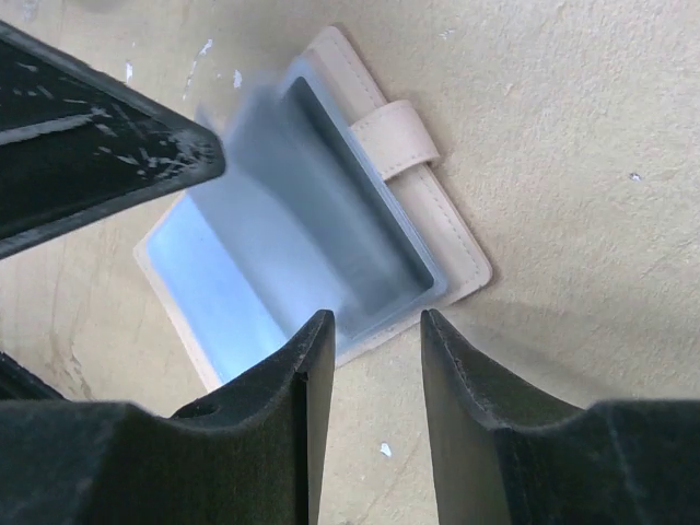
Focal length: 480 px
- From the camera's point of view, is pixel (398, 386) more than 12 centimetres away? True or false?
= true
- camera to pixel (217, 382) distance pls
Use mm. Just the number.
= 244
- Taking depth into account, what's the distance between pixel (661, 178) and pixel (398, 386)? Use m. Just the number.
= 0.115
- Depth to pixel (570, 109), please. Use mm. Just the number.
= 132
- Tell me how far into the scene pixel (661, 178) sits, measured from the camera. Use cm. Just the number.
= 12.3
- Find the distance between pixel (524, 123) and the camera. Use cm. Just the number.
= 14.0
